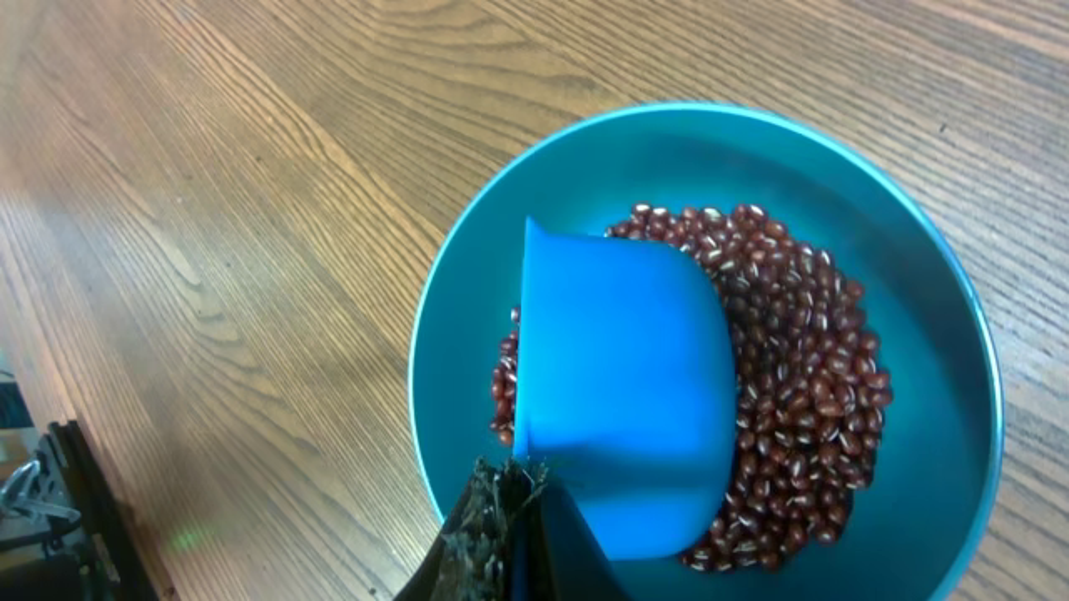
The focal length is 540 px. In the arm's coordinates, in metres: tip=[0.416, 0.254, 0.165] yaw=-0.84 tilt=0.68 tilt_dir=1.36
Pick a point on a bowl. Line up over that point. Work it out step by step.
Bowl: pixel (673, 156)
Going straight down, the gripper lands at: (691, 411)
Offset right in the image: about 0.009 m (as if seen from straight overhead; perspective puts the point's pixel left of the landing spot)
Offset up in the image: about 0.091 m
Image right, in the arm's axes = (cos(yaw), sin(yaw)) = (cos(-0.84), sin(-0.84)) = (0.667, -0.745)
Image up, in the arm's axes = (-sin(yaw), cos(yaw)) = (0.745, 0.667)
Move = offset right * image right + offset up * image up = 0.009 * (0.667, -0.745) + 0.091 * (0.745, 0.667) = (0.074, 0.054) m
Target = tip + move = (0.416, 0.254) + (0.074, 0.054) = (0.490, 0.308) m
Distance to move = sqrt(0.074^2 + 0.054^2) = 0.092 m
Lined up before moving (within 0.02 m)? 0.092 >= 0.02, so no
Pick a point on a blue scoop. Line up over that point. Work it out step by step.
Blue scoop: pixel (625, 389)
Going straight down, the gripper lands at: (691, 411)
Offset right in the image: about 0.012 m (as if seen from straight overhead; perspective puts the point's pixel left of the landing spot)
Offset up in the image: about 0.018 m
Image right, in the arm's axes = (cos(yaw), sin(yaw)) = (cos(-0.84), sin(-0.84)) = (0.667, -0.745)
Image up, in the arm's axes = (-sin(yaw), cos(yaw)) = (0.745, 0.667)
Move = offset right * image right + offset up * image up = 0.012 * (0.667, -0.745) + 0.018 * (0.745, 0.667) = (0.021, 0.003) m
Target = tip + move = (0.416, 0.254) + (0.021, 0.003) = (0.437, 0.257) m
Distance to move = sqrt(0.021^2 + 0.003^2) = 0.021 m
Lined up before moving (within 0.02 m)? 0.021 >= 0.02, so no
